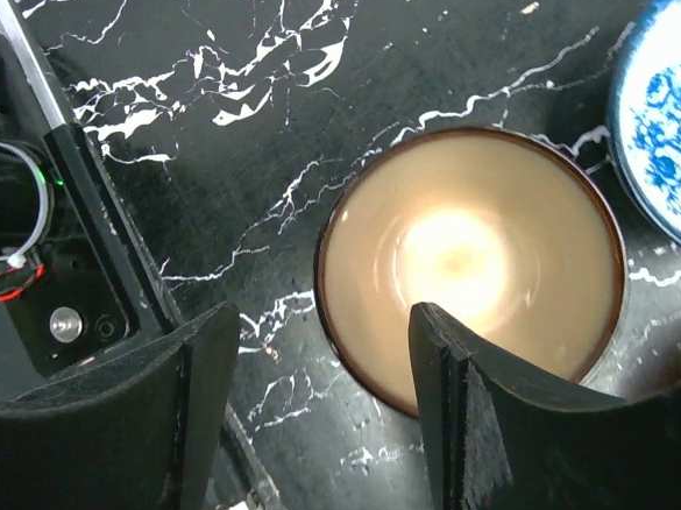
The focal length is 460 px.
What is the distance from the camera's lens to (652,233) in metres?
0.206

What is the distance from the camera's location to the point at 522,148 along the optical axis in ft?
0.534

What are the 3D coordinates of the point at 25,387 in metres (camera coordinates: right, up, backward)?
(-0.189, -0.079, -0.274)

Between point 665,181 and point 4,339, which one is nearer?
point 665,181

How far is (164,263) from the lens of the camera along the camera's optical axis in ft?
0.831

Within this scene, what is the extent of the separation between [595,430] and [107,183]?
10.64 inches

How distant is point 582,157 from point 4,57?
1.042 feet

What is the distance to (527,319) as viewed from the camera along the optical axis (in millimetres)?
194

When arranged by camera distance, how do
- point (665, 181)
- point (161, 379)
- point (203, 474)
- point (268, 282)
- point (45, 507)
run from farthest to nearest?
point (268, 282), point (665, 181), point (203, 474), point (161, 379), point (45, 507)

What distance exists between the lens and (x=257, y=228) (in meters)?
0.242

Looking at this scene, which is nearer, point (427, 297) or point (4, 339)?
point (427, 297)

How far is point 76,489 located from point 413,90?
0.690ft

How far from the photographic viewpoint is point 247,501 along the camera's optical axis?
25.1cm

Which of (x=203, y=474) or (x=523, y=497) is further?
(x=203, y=474)

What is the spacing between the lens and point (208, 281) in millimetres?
249

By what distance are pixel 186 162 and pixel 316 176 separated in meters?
0.072

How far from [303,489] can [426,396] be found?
6.06 inches

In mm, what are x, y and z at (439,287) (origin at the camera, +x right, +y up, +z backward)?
(47, -15, -217)

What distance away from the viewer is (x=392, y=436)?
233 millimetres

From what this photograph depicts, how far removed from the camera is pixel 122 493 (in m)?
0.071

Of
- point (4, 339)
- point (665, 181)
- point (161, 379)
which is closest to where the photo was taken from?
point (161, 379)

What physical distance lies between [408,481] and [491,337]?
0.091 metres

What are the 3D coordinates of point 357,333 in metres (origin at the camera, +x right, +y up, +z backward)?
(0.007, -0.032, -0.185)
